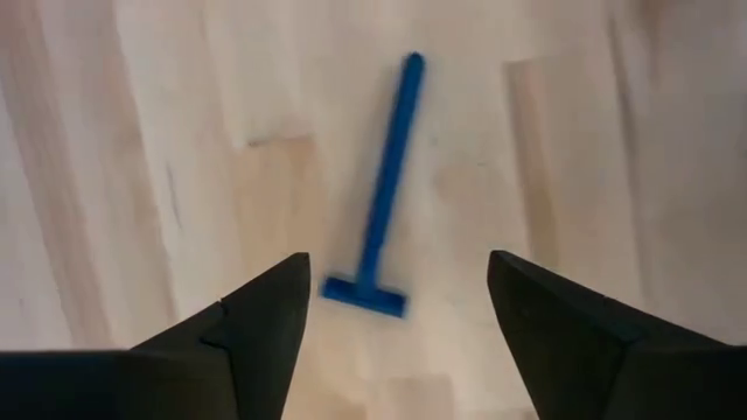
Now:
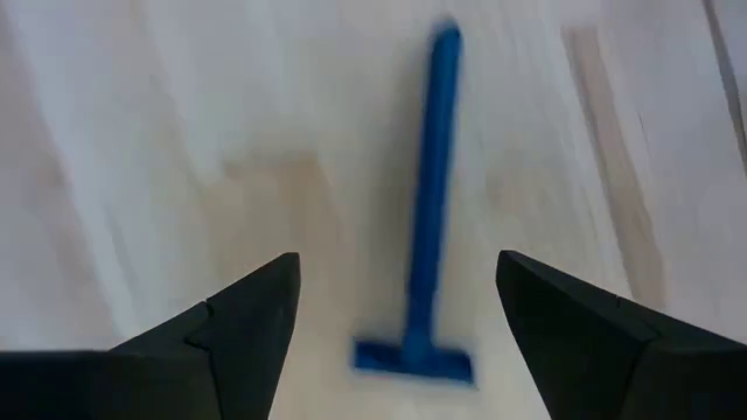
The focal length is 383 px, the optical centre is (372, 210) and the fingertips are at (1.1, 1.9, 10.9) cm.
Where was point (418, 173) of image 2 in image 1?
[382, 161]
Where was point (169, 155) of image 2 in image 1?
[212, 127]
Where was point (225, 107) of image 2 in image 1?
[254, 96]
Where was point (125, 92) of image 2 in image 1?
[188, 77]
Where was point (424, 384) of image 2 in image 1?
[369, 313]
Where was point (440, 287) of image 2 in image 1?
[386, 244]
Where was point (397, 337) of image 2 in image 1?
[353, 277]
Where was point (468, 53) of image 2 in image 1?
[431, 75]
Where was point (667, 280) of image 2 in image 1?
[562, 252]
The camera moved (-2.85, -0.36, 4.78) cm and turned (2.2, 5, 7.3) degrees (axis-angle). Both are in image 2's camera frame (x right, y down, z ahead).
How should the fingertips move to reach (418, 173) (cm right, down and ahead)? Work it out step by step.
Same point in image 1: (382, 161)
Lens distortion: small
With the camera's turn undone = (382, 161) rotated by (-2.2, -5, -7.3) degrees = (343, 177)
Disparity in x = 343 - 418 = -75 px
Pixels from centre = 343 - 372 = -29 px
Depth = (focal length * move right - pixels from centre * move ahead) / disparity = (383 * (-2.85) - (-29) * 4.78) / (-75) = (-1091.55 - (-138.62)) / (-75) = -952.93 / (-75) = 12.7 cm
Right of the camera = (x - centre x) * depth / focal length = (418 - 372) * 12.7 / 383 = 1.5 cm
Down from the camera = (y - centre y) * depth / focal length = (173 - 210) * 12.7 / 383 = -1.2 cm
Offset = (right, down, depth) - fingertips = (1.5, -1.2, 12.7) - (1.1, 1.9, 10.9) = (0.4, -3.1, 1.8) cm
If I closed now, would that point be between the fingertips? no
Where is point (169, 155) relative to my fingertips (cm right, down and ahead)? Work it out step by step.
Same point in image 1: (212, 127)
Lens distortion: small
With the camera's turn undone = (212, 127) rotated by (-2.2, -5, -7.3) degrees = (164, 163)
Disparity in y = 163 - 155 = 8 px, too small to triangulate
Depth ≈ 13.4 cm
Right of the camera = (x - centre x) * depth / focal length = (169 - 372) * 13.4 / 383 = -7.1 cm
Down from the camera = (y - centre y) * depth / focal length = (155 - 210) * 13.4 / 383 = -1.9 cm
Offset = (right, down, depth) - fingertips = (-7.1, -1.9, 13.4) - (1.1, 1.9, 10.9) = (-8.2, -3.8, 2.5) cm
If I closed now, would that point be between the fingertips? no
